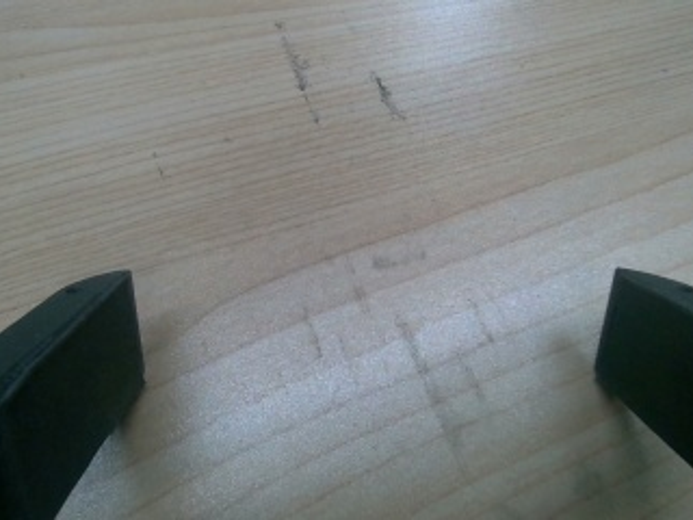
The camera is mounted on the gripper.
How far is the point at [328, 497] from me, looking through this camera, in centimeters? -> Maybe 8.7 cm.
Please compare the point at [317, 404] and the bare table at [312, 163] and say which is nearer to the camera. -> The point at [317, 404] is nearer the lens.
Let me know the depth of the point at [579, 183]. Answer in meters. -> 0.121 m, roughly.
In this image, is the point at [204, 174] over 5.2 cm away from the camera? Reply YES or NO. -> YES
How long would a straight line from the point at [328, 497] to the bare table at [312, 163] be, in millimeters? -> About 77 mm, straight-line.
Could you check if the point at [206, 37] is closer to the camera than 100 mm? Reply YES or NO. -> NO
